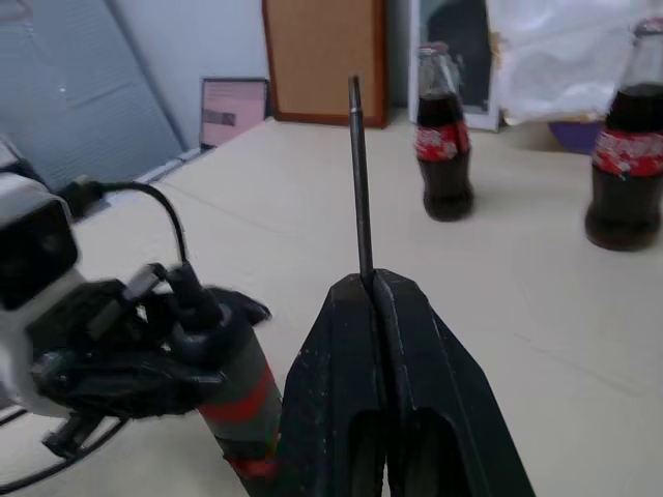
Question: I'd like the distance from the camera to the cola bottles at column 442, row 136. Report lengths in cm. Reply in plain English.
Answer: In this image, the depth of the cola bottles at column 442, row 136 is roughly 42.9 cm.

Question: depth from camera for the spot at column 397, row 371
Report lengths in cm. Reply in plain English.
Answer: The camera is separated from the spot at column 397, row 371 by 6.4 cm.

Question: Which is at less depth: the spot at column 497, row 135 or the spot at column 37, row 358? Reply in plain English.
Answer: Looking at the spot at column 497, row 135 and the spot at column 37, row 358, the camera sits closer to the spot at column 37, row 358.

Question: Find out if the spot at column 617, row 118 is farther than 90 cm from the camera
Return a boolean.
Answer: false

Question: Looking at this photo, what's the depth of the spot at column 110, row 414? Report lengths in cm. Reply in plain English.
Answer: The camera is separated from the spot at column 110, row 414 by 19.2 cm.

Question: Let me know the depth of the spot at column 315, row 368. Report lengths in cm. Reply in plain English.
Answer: The distance from the camera to the spot at column 315, row 368 is 6.5 cm.

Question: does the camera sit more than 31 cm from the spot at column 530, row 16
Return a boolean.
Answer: true

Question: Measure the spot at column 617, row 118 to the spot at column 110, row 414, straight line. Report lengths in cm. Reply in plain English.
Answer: A straight line from the spot at column 617, row 118 to the spot at column 110, row 414 would be 42.7 cm long.

